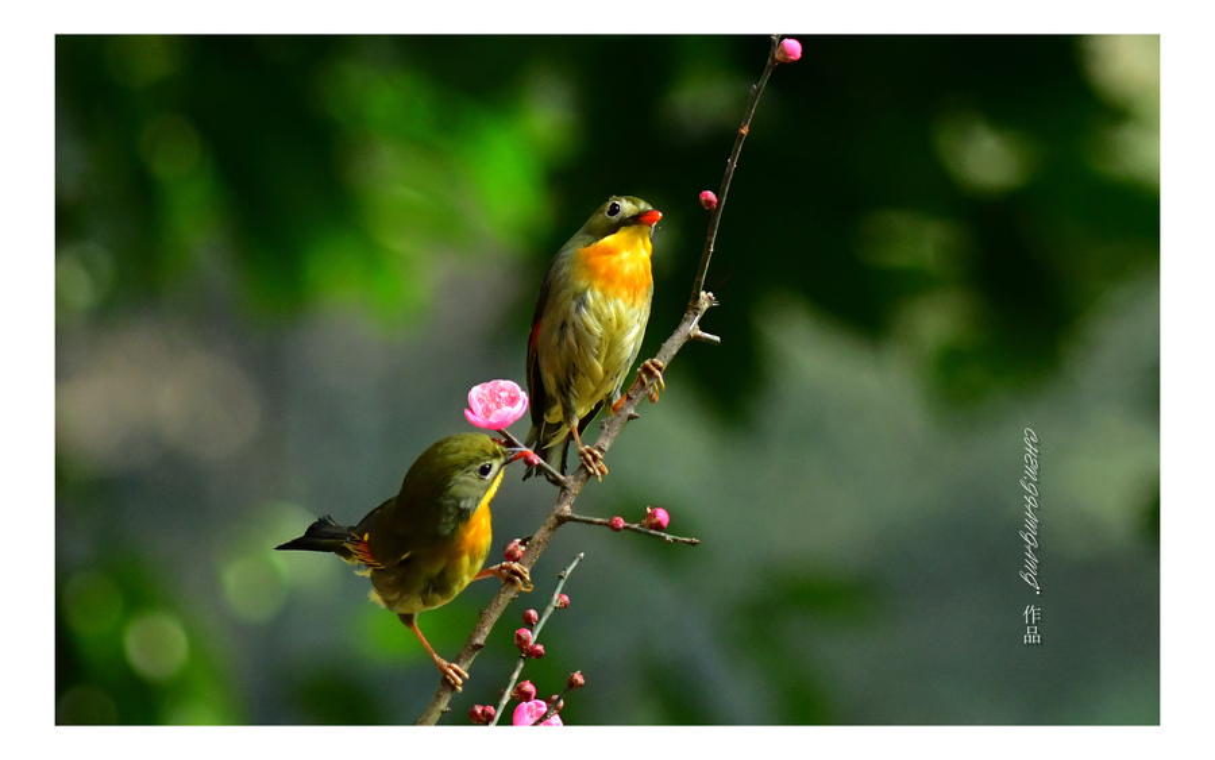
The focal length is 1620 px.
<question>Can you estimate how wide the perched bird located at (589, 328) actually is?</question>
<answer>66 millimetres</answer>
